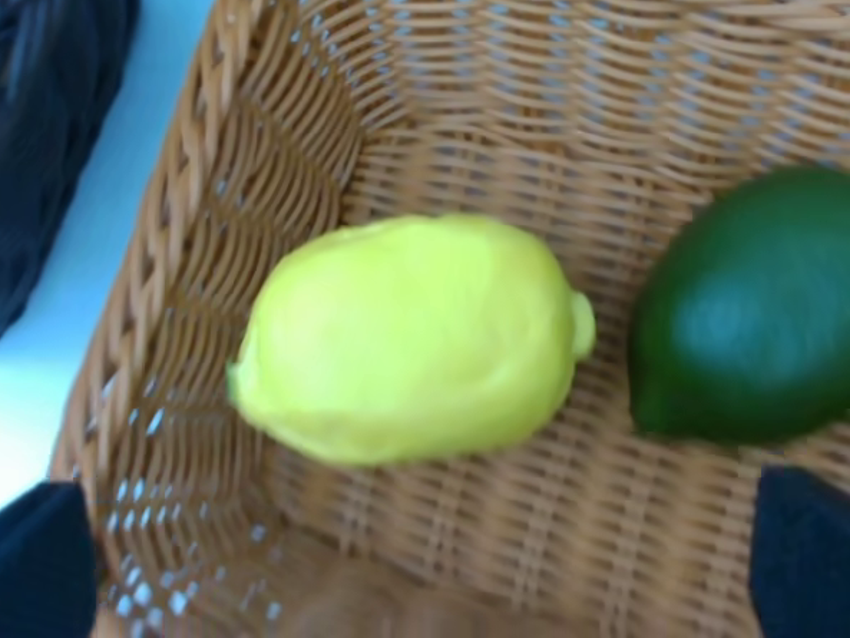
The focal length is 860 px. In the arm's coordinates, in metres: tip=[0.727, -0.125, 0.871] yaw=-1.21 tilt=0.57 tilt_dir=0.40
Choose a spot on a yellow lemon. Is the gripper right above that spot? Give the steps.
Yellow lemon: pixel (409, 337)
Going straight down, the gripper lands at: (421, 485)
Error right in the picture ≈ -0.003 m
Error up in the picture ≈ 0.033 m
Picture right, in the arm's axes = (cos(yaw), sin(yaw)) = (cos(-1.21), sin(-1.21)) = (0.353, -0.936)
Picture up, in the arm's axes = (-sin(yaw), cos(yaw)) = (0.936, 0.353)
Move = error right × picture right + error up × picture up = -0.003 × (0.353, -0.936) + 0.033 × (0.936, 0.353) = (0.030, 0.014) m
Target = tip + move = (0.727, -0.125) + (0.030, 0.014) = (0.757, -0.111) m
Length of the move = √(0.030² + 0.014²) = 0.033 m
Lined up (within 0.02 m)? 0.033 ≥ 0.02, so no
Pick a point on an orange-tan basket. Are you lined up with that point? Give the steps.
Orange-tan basket: pixel (571, 93)
Going straight down, the gripper lands at: (421, 485)
Error right in the picture ≈ 0.042 m
Error up in the picture ≈ 0.107 m
Picture right, in the arm's axes = (cos(yaw), sin(yaw)) = (cos(-1.21), sin(-1.21)) = (0.353, -0.936)
Picture up, in the arm's axes = (-sin(yaw), cos(yaw)) = (0.936, 0.353)
Move = error right × picture right + error up × picture up = 0.042 × (0.353, -0.936) + 0.107 × (0.936, 0.353) = (0.115, -0.002) m
Target = tip + move = (0.727, -0.125) + (0.115, -0.002) = (0.842, -0.127) m
Length of the move = √(0.115² + (-0.002)²) = 0.115 m
Lined up (within 0.02 m)? 0.115 ≥ 0.02, so no
